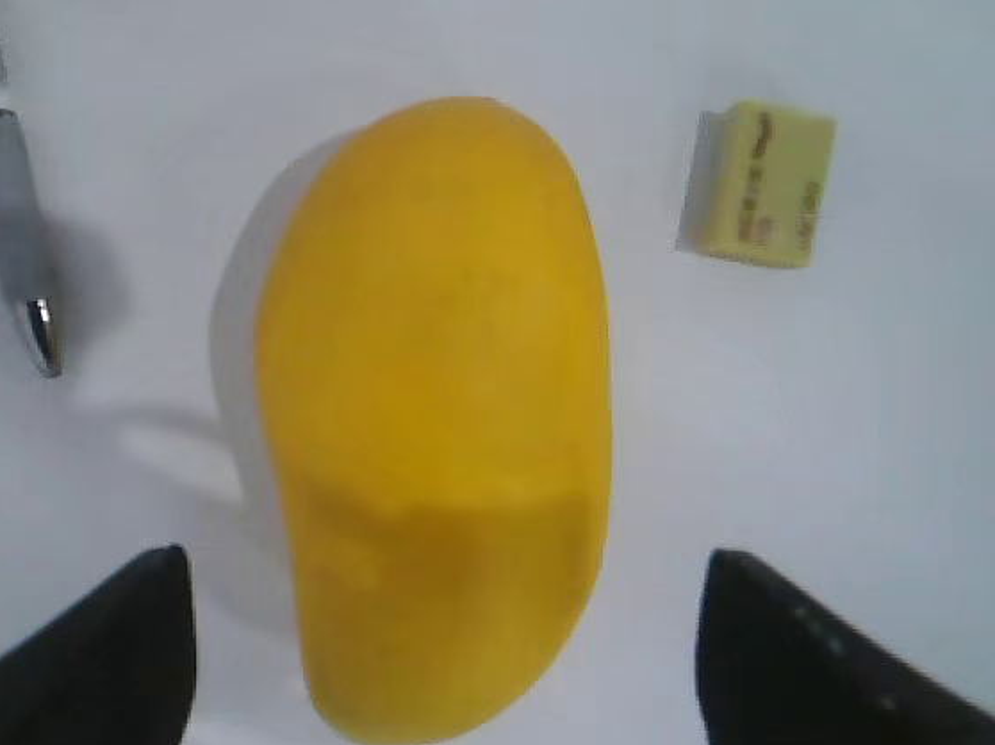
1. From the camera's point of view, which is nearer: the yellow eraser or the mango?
the mango
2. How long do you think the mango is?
4.4 inches
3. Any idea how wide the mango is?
2.5 inches
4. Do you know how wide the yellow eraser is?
0.8 inches
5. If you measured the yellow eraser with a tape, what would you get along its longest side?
1.3 inches
